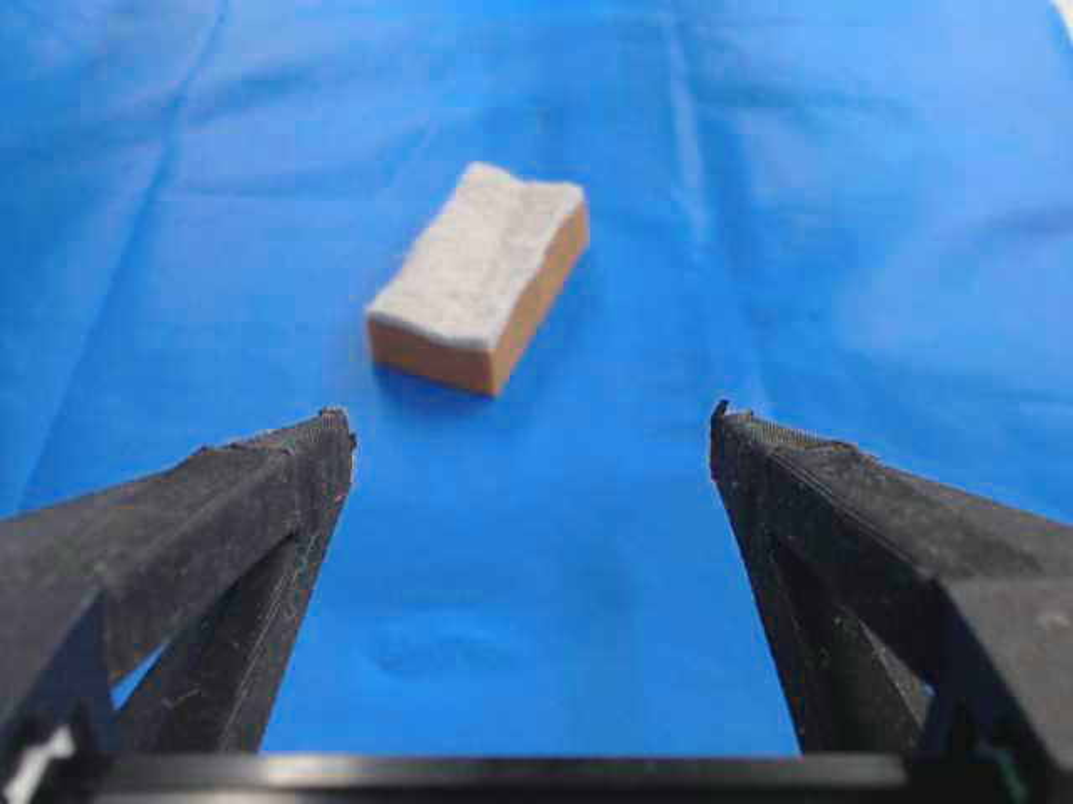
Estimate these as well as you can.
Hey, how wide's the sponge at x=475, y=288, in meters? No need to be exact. 0.06 m.
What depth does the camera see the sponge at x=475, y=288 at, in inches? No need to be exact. 17 in.
